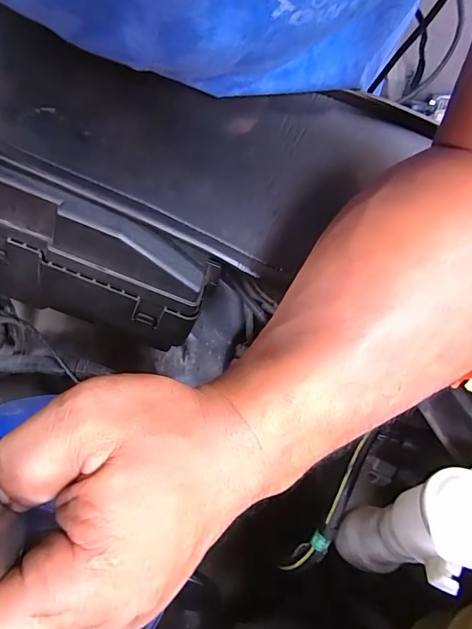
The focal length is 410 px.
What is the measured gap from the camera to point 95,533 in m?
0.117

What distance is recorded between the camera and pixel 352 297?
0.604ft

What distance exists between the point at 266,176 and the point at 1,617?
28.1 centimetres

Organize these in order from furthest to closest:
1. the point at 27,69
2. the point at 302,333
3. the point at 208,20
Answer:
the point at 27,69 > the point at 208,20 > the point at 302,333

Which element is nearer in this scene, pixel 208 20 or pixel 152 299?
pixel 208 20

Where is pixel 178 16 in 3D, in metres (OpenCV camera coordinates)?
(-0.029, -0.146, 0.203)

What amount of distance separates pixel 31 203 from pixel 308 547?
30.4 cm

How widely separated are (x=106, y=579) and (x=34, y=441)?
1.88 inches

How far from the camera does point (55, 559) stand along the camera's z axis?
0.372 feet

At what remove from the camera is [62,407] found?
13.3 cm

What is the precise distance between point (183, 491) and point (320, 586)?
1.217 ft

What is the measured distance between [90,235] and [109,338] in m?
0.153

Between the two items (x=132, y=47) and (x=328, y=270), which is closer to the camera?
(x=328, y=270)

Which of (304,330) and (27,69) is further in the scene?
(27,69)

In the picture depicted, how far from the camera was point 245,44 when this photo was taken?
22.0cm

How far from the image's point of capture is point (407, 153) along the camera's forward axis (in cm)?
31.7

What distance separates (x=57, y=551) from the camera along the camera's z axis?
0.378ft

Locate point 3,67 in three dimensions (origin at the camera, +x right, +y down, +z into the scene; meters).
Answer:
(-0.165, -0.174, 0.279)

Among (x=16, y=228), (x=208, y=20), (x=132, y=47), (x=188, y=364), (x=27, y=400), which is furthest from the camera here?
(x=188, y=364)

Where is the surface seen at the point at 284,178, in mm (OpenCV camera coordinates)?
(33, -97, 303)

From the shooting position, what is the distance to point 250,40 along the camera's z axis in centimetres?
21.6

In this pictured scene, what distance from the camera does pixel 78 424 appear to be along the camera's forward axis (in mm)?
129
